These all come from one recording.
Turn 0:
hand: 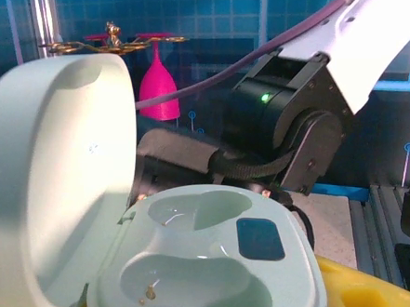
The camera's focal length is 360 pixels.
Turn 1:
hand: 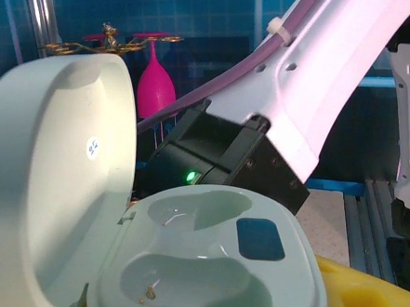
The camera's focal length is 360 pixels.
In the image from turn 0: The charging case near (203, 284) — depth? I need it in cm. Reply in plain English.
About 6.5 centimeters.

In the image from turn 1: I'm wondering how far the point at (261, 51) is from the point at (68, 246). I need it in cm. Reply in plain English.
It's about 16.0 centimeters.

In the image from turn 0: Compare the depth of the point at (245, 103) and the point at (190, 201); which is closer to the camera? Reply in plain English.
The point at (190, 201).

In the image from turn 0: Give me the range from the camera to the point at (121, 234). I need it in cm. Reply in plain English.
Looks like 7.7 centimeters.

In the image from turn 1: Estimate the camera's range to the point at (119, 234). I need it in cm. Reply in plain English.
The point at (119, 234) sits about 7.7 centimeters away.

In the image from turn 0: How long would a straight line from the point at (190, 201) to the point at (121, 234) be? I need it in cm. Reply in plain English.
I get 2.1 centimeters.

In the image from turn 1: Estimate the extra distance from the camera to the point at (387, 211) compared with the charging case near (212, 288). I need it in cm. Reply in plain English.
The point at (387, 211) sits 57.5 centimeters further back.

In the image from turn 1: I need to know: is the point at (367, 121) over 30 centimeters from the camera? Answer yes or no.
Yes.

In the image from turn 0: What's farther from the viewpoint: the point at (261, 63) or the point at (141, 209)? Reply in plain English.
It would be the point at (261, 63).

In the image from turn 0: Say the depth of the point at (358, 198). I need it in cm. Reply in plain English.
Somewhere near 73.7 centimeters.

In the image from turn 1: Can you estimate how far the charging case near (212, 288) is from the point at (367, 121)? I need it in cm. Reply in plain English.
It comes to 73.1 centimeters.

